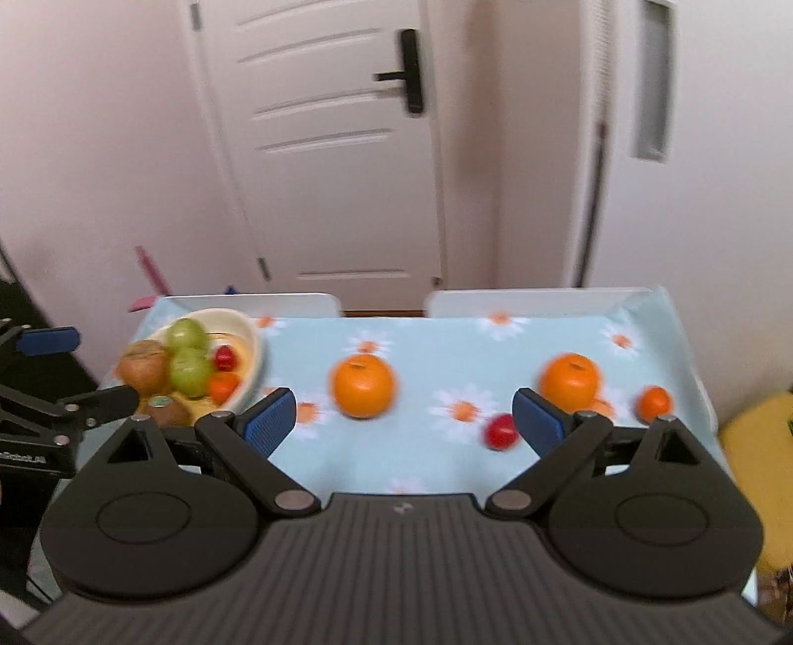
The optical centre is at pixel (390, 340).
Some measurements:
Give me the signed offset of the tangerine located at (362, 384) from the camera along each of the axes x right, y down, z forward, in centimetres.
(-3.3, 6.8, 31.2)

